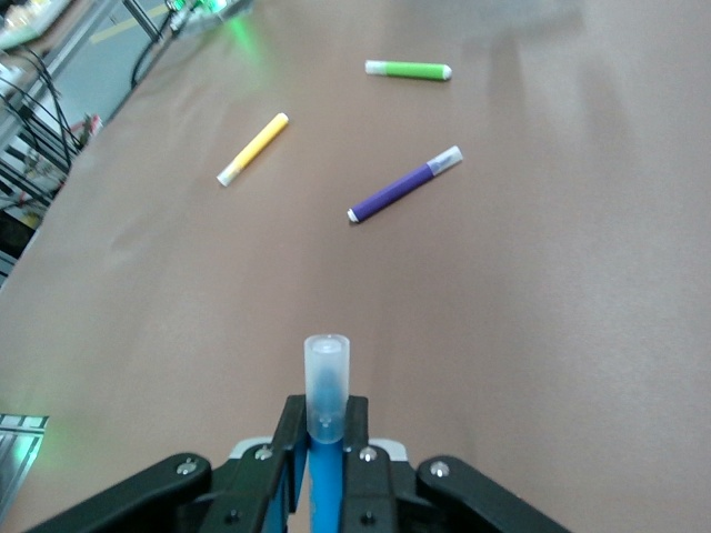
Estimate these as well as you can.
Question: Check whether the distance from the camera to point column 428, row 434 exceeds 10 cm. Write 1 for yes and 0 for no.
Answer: 1

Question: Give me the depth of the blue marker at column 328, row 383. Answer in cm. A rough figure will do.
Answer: about 14 cm

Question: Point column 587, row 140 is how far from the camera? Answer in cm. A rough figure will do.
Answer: about 39 cm

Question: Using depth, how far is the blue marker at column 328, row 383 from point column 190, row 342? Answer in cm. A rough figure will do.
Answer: about 36 cm

